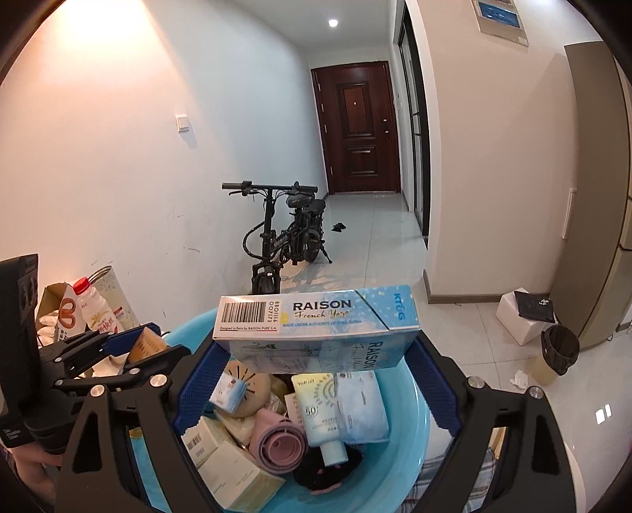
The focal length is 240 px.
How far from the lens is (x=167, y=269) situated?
100.2 centimetres

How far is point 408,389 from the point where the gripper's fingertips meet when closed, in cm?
11.4

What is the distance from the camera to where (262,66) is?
1629 mm

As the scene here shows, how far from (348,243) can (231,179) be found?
51.08 inches

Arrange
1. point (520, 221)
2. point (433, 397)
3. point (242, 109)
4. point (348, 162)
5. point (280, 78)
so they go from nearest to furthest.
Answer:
1. point (433, 397)
2. point (520, 221)
3. point (242, 109)
4. point (280, 78)
5. point (348, 162)

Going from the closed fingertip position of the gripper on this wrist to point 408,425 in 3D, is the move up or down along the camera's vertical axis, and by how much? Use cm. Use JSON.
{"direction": "down", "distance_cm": 8.9}

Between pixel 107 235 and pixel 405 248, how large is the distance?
2161mm

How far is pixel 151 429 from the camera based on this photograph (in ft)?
0.15

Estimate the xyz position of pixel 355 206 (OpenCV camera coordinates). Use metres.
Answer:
(0.562, -0.824, 3.321)

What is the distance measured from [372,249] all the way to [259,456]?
6.978 ft

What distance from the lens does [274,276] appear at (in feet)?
4.20

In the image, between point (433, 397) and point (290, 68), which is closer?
point (433, 397)

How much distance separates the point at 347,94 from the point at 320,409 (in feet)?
12.90

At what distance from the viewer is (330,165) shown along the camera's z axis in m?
3.70

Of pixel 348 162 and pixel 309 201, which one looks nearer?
pixel 309 201

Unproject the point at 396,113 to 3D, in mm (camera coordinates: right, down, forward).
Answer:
(1192, -2221, 2909)

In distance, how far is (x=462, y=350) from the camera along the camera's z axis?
1058 millimetres

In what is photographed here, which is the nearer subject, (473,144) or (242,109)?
(473,144)

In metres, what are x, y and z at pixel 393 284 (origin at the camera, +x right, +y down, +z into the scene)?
(0.562, 0.143, 1.690)

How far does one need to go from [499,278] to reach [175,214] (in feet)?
6.16

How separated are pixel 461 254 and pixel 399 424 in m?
1.32

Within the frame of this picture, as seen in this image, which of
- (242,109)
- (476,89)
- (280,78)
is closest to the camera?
(476,89)

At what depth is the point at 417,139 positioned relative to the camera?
7.018 feet

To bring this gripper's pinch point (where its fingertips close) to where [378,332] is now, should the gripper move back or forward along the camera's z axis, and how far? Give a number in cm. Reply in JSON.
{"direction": "back", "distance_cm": 3.9}

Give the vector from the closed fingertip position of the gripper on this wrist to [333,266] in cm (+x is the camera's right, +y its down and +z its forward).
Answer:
(15.4, -2.5, 189.2)

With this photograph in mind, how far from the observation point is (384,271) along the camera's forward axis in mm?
1848

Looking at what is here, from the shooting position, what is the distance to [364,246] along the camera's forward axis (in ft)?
7.37
